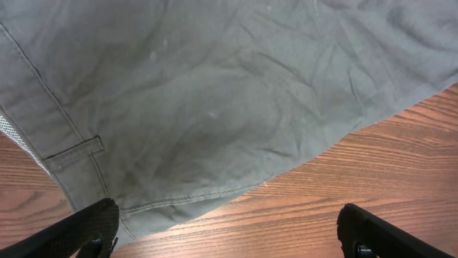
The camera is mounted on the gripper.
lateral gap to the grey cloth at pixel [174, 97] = left: 0.049 m
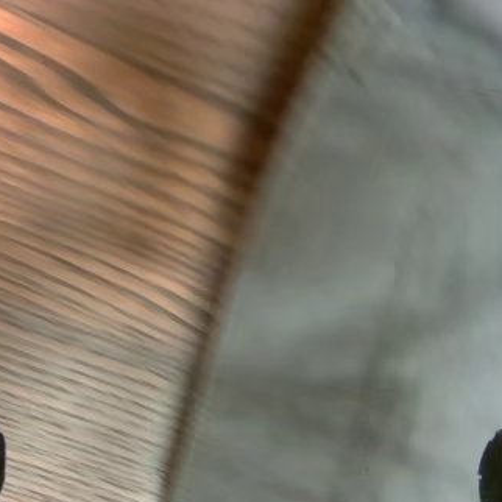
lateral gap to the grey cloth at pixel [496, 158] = right: 0.068 m
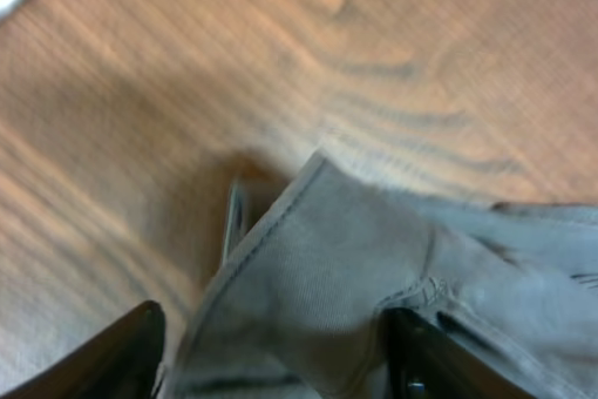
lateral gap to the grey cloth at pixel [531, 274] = right: 0.097 m
